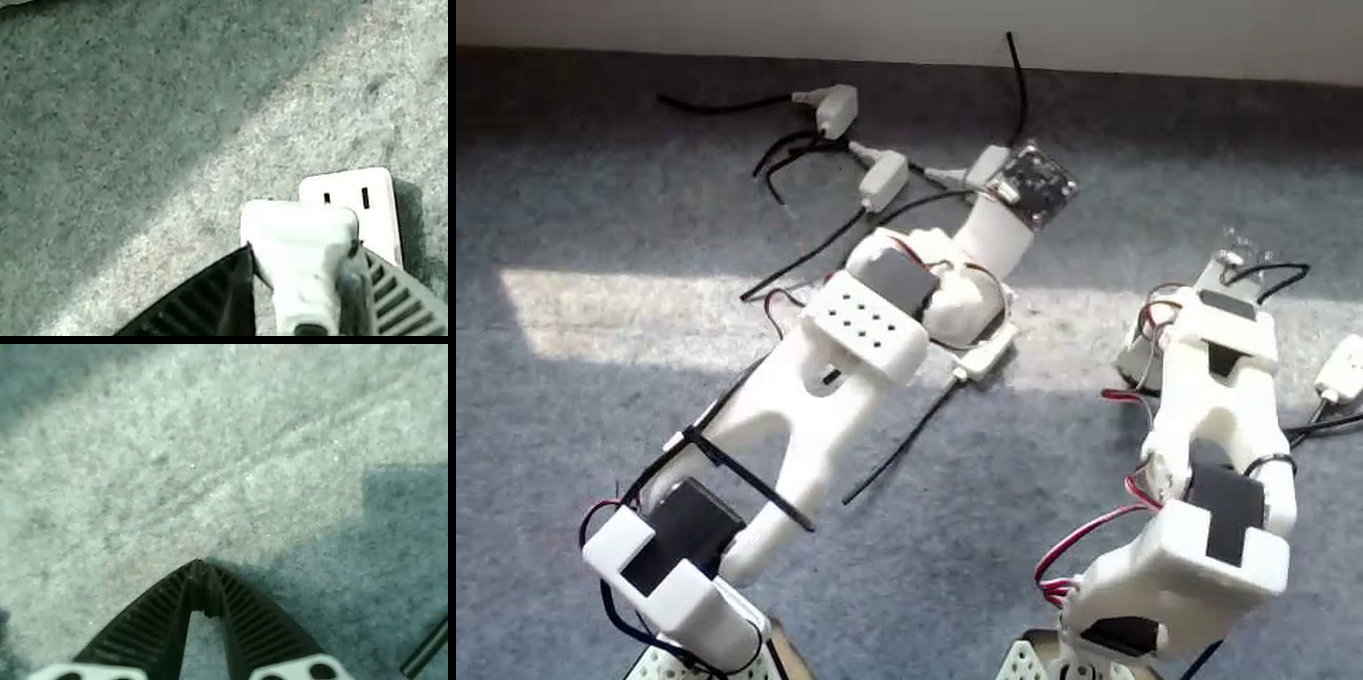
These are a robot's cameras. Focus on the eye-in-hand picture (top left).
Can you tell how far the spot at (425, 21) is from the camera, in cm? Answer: ~21.8 centimetres
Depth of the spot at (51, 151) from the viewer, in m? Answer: ~0.246 metres
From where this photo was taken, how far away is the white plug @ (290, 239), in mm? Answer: ~132 millimetres
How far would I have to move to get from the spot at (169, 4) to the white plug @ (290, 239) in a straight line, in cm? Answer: ~14.1 centimetres
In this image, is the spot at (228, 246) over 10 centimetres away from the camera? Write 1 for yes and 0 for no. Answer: 1
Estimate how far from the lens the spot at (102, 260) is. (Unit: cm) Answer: ~23.3 centimetres
